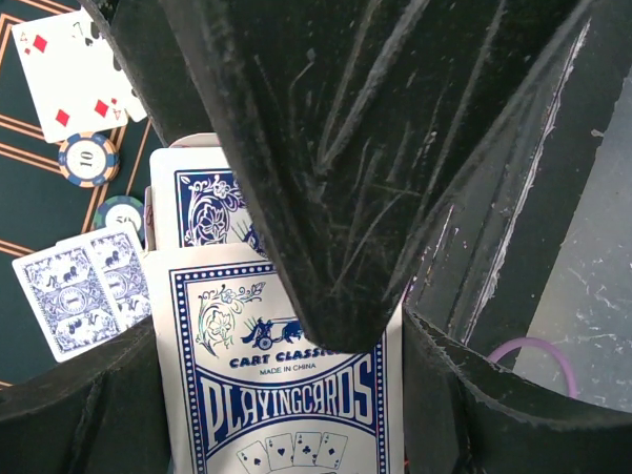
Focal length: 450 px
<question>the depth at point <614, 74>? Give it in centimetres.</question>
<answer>36.8 centimetres</answer>
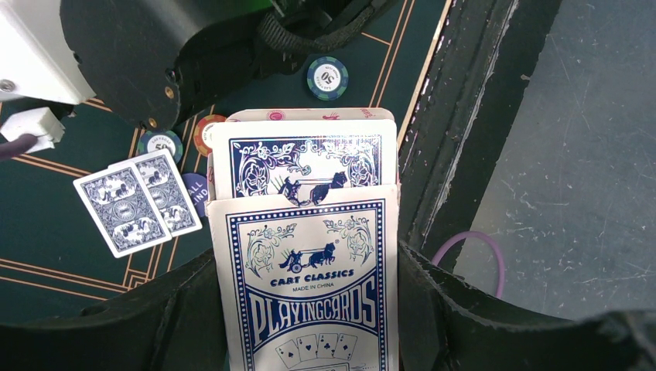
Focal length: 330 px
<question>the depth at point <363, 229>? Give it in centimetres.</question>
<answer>11.6 centimetres</answer>
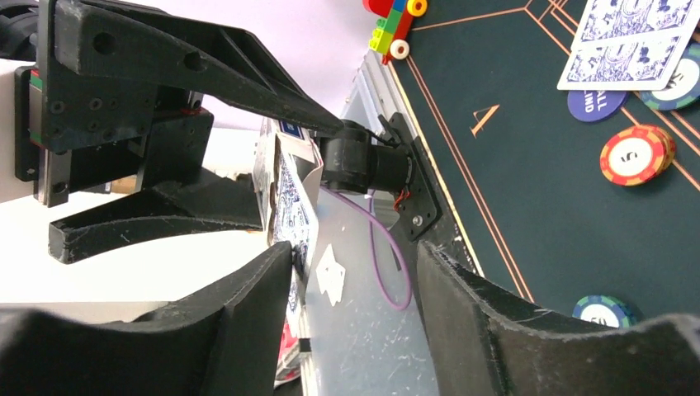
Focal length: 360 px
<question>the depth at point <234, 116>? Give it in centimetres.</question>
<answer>71.7 centimetres</answer>
